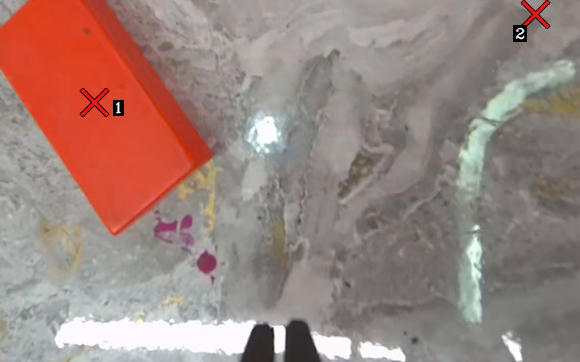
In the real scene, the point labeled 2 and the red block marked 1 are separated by 11 centimetres, point to point.
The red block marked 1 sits 12 centimetres from the camera.
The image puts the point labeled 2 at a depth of 12 centimetres.
